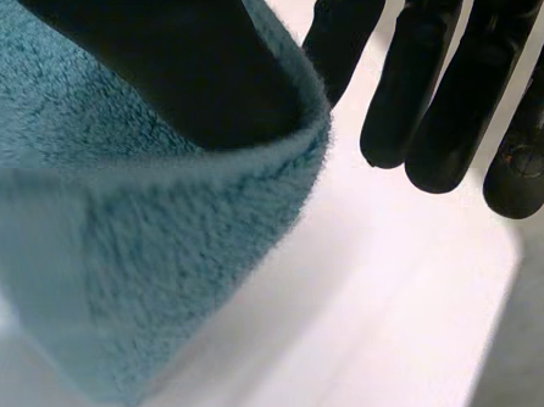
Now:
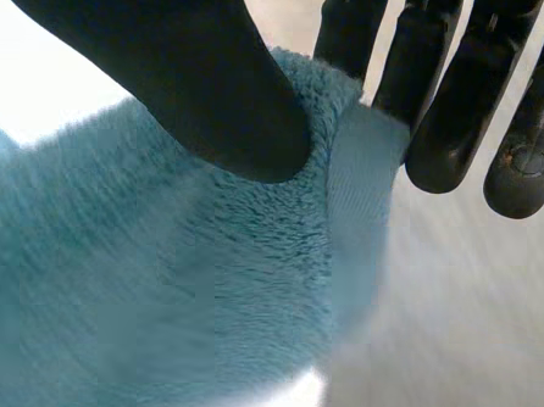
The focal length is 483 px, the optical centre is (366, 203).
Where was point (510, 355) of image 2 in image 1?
out of view
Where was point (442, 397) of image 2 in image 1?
out of view
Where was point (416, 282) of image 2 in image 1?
out of view
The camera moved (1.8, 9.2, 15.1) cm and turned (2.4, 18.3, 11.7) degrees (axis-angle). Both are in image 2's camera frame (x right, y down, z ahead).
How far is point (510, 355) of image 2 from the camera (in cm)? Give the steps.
Same point in image 1: out of view, so can't triangulate
Estimated depth ~ 72.7 cm
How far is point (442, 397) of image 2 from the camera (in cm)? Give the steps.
Same point in image 1: out of view, so can't triangulate
Estimated depth ~ 77.5 cm
